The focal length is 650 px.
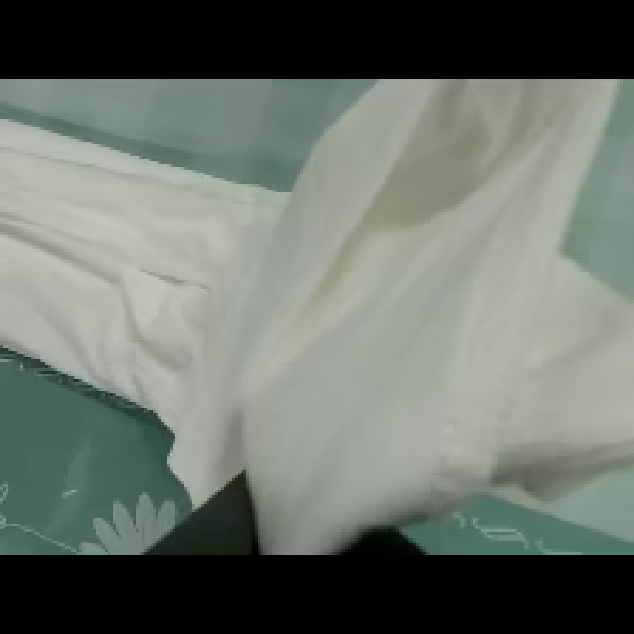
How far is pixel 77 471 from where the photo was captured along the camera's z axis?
1.498 ft

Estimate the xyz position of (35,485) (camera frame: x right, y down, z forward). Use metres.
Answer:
(-0.171, 0.094, 0.464)

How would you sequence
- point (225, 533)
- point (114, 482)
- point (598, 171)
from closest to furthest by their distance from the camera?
point (225, 533), point (598, 171), point (114, 482)

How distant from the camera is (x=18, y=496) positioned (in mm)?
466

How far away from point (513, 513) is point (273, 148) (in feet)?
0.846

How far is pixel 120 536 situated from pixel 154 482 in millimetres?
47

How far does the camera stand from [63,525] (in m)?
0.460

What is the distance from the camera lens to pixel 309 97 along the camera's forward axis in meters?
0.391

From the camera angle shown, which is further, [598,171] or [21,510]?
[21,510]

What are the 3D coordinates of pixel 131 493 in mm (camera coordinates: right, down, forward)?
(-98, 96, 444)

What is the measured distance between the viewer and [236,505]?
0.517 ft

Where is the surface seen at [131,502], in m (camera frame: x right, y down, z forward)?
(-0.098, 0.102, 0.444)

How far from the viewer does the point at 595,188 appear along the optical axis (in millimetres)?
339

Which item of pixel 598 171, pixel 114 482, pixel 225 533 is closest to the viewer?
pixel 225 533

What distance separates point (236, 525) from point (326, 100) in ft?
1.013

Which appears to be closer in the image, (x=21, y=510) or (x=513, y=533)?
(x=513, y=533)

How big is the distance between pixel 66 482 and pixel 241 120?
275 millimetres

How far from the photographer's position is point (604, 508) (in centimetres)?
34.3

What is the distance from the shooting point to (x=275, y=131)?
402mm

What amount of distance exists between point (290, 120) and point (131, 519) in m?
0.282

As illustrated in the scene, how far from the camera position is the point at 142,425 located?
0.441 meters

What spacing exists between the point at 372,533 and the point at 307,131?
12.10 inches

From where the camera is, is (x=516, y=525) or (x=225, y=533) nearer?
(x=225, y=533)
